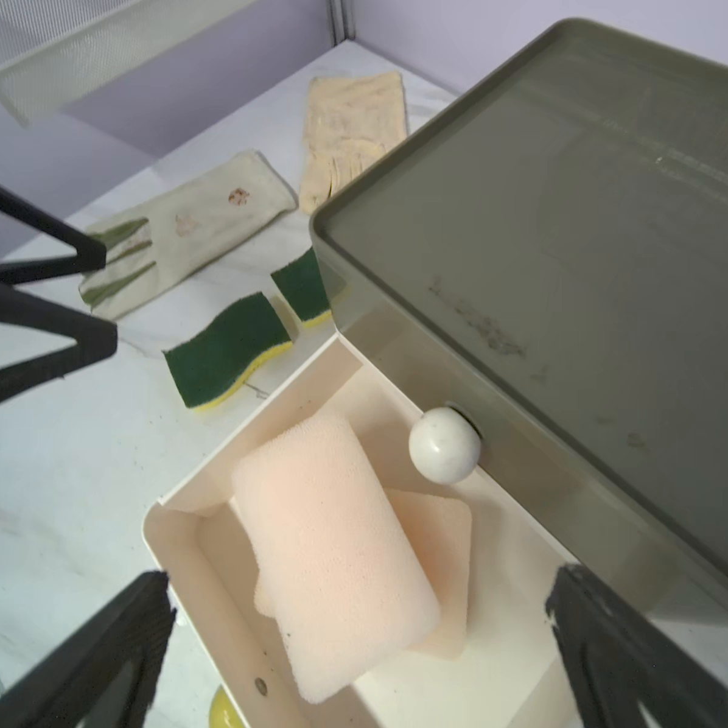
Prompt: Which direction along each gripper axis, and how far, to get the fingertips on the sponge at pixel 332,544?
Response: left: 1.4 centimeters, down: 7.7 centimeters, forward: 7.8 centimeters

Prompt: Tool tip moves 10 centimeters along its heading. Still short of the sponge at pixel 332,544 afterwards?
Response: no

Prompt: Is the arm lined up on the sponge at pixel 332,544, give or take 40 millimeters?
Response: no

